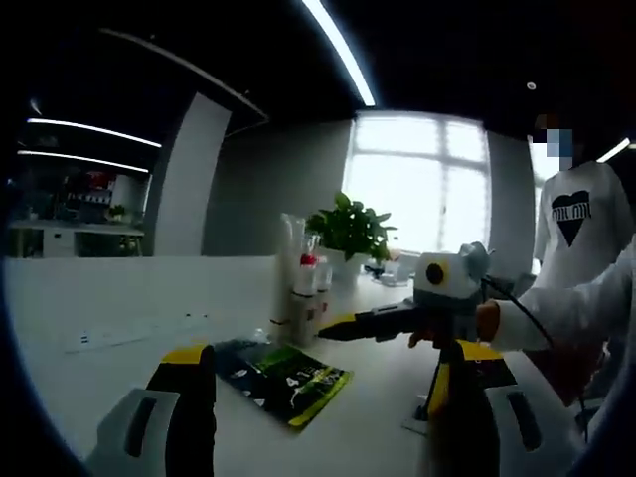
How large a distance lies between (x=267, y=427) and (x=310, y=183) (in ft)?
8.485

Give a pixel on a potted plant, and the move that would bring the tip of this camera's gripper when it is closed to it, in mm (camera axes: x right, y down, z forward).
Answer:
(347, 227), offset (82, -147, 719)

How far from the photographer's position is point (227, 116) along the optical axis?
224.2cm

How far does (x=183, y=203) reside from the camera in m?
2.051

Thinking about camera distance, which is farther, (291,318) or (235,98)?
(235,98)

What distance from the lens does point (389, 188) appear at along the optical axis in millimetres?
2274

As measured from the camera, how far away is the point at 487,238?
1817 mm

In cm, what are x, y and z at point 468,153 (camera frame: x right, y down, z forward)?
(165.9, -114.8, 188.2)

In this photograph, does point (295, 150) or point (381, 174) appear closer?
point (381, 174)

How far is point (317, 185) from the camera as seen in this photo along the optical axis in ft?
8.135

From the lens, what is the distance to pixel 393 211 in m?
2.260

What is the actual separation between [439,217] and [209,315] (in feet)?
7.623

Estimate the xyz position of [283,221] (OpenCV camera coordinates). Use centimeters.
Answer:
(-5.7, -3.9, 27.2)

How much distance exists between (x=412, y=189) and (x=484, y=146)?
3.787ft

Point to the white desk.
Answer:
(119, 298)

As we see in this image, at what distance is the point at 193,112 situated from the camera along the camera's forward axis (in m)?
1.752

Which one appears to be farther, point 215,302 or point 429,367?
point 215,302

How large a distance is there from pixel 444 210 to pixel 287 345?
7.535ft

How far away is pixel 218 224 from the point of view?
9.981ft
